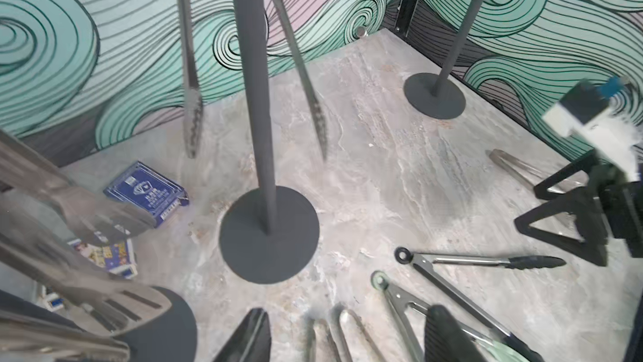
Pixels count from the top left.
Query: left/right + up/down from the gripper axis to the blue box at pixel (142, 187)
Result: left 11.6 in, then down 6.2 in
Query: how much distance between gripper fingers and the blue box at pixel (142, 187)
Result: 17.7 in
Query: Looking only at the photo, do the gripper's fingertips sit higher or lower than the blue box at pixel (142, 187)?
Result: lower
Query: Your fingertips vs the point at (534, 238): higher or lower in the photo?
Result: lower
